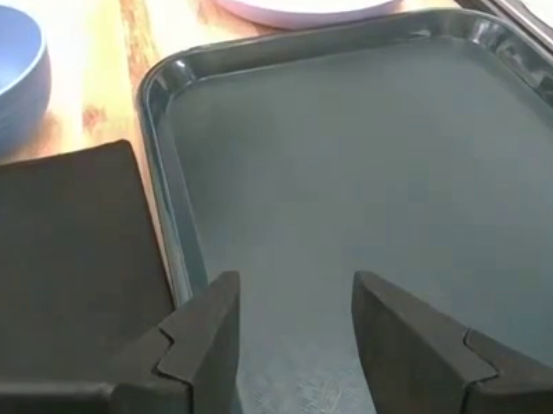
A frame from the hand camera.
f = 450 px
Quick one: depth of the black rectangle at (60, 270)? I need it in mm. Format: JSON
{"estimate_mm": 280}

how far away is the surface at (230, 315) from the camera in this shot
I need it in mm. Format: JSON
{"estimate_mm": 85}

What distance is the surface at (6, 327) from the camera at? I need it in mm. Format: JSON
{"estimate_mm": 255}

